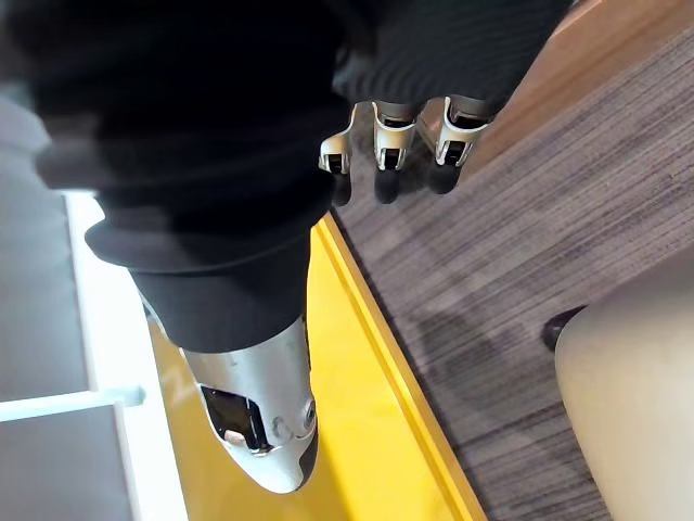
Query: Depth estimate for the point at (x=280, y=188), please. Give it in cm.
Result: Maybe 5.6 cm.
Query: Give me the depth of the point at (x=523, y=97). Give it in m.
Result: 0.503 m.
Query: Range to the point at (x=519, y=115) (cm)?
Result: It's 53.8 cm away.
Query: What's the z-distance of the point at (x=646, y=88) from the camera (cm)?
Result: I'd say 51.1 cm.
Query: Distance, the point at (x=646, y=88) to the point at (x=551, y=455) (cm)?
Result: They're about 59.1 cm apart.
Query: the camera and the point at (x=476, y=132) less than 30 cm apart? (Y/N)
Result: Y
